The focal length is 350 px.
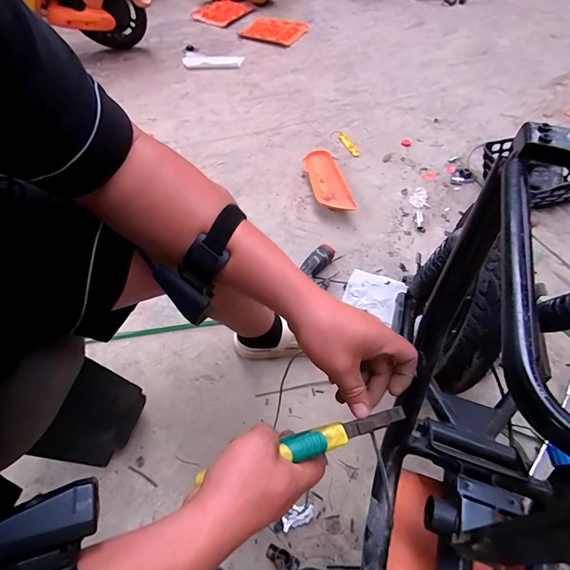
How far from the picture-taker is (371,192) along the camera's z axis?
1.278 metres

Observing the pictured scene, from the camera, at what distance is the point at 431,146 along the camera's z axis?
1.437m

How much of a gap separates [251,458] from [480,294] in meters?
0.432

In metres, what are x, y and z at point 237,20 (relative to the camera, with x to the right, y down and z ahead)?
(-0.299, -1.654, 2.186)

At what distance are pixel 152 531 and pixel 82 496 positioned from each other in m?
0.053

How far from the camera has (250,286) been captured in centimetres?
33.9

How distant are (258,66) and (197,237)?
1.877 metres

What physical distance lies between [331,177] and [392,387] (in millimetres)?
1058

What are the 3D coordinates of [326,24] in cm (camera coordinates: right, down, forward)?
(25.8, -163.7, 219.5)

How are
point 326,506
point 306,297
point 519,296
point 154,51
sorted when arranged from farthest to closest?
point 154,51, point 326,506, point 306,297, point 519,296

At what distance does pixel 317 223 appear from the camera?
3.903 feet

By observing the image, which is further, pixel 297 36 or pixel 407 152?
pixel 297 36

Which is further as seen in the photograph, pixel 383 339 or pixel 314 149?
pixel 314 149

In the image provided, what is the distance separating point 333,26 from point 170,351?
2.217 m

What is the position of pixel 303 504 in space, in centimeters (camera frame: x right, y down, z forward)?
(3.7, 44.5, 71.0)

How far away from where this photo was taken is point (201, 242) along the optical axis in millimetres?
331

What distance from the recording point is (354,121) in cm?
151.5

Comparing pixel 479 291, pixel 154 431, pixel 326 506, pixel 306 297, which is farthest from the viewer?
pixel 154 431

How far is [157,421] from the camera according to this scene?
829 millimetres

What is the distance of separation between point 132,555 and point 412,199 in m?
1.247

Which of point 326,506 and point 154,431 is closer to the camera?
point 326,506

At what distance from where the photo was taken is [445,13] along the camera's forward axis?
214.3 cm

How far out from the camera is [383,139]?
146.2 centimetres
